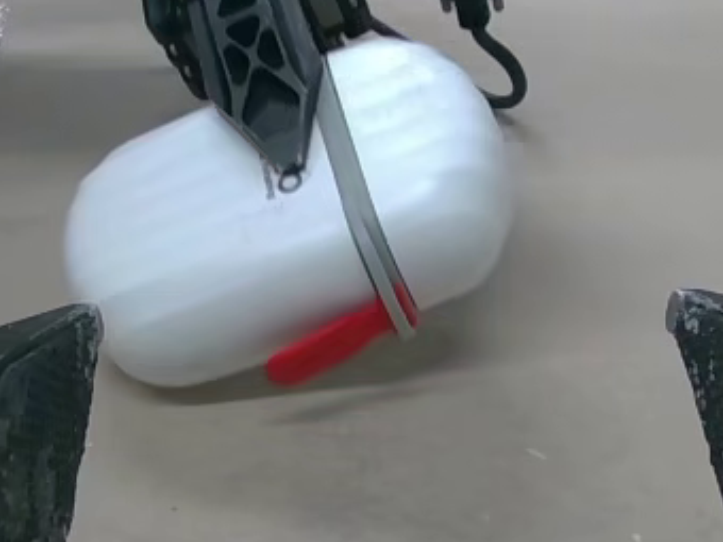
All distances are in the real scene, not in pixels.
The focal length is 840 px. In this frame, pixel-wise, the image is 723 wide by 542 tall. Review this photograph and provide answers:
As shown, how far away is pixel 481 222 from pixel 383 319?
0.098 feet

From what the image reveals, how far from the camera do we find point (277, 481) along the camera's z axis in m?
0.186

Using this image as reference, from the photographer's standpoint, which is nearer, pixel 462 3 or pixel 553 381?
pixel 553 381

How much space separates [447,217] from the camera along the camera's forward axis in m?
0.178

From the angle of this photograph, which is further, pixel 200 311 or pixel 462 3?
pixel 462 3

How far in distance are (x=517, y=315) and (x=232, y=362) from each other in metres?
0.085

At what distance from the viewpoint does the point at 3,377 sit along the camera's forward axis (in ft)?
0.240

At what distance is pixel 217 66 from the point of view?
0.195 meters

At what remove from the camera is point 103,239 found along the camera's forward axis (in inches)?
7.59

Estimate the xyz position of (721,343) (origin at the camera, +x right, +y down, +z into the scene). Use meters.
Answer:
(0.039, 0.008, 0.093)

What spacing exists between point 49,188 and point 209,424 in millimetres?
119

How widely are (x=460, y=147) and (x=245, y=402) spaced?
81 mm

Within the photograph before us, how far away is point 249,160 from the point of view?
19.1 cm

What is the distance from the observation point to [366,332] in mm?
183

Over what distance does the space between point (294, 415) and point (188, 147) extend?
7.0 cm

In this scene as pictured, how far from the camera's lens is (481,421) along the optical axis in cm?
20.4

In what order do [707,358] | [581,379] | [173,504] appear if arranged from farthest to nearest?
[581,379] → [173,504] → [707,358]

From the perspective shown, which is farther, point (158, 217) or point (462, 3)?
point (462, 3)

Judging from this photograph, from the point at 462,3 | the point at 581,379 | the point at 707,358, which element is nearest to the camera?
the point at 707,358

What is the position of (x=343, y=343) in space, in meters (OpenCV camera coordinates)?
(-0.004, 0.016, 0.183)

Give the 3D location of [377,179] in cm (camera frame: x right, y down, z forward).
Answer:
(0.3, -2.0, 17.9)

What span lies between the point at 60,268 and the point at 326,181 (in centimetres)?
10.1

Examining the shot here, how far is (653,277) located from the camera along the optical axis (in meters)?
0.252
